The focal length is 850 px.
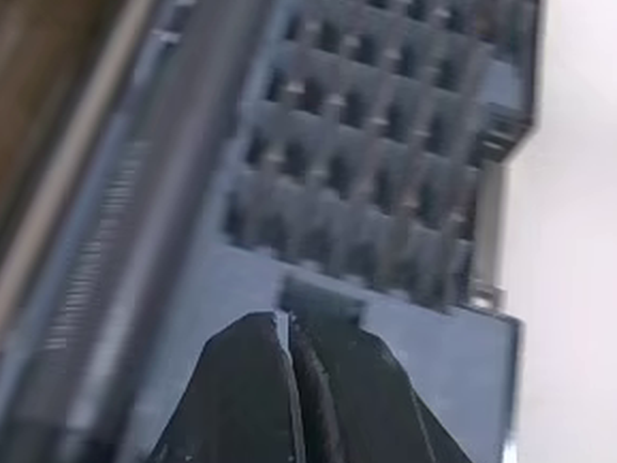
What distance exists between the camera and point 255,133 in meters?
0.157

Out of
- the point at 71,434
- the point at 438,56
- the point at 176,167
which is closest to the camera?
the point at 71,434

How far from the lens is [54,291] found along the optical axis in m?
0.127

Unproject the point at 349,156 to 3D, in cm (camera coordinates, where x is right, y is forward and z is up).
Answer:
(0.7, 16.1, 1.4)

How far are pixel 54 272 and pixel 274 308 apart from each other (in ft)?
0.117

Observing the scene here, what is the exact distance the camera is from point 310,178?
0.156m

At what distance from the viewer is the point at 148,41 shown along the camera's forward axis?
163 millimetres

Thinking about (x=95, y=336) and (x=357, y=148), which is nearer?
(x=95, y=336)

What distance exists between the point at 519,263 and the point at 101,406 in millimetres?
93

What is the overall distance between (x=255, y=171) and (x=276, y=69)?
0.025 meters

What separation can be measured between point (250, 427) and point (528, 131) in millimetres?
124

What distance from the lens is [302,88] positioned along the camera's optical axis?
166mm

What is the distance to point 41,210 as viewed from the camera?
152 mm

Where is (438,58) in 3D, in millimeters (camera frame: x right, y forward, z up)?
(26, 181, 36)

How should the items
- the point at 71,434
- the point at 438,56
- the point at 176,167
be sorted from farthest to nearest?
the point at 438,56, the point at 176,167, the point at 71,434

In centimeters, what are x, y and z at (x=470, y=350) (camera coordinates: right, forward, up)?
(2.6, 14.2, -2.0)

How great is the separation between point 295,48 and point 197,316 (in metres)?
0.065

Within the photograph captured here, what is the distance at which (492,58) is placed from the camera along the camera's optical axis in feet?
0.607

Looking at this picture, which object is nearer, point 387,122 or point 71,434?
point 71,434

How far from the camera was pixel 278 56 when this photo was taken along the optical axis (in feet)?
0.553

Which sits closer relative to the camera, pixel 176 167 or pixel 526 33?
pixel 176 167

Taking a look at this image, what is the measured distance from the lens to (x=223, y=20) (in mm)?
162
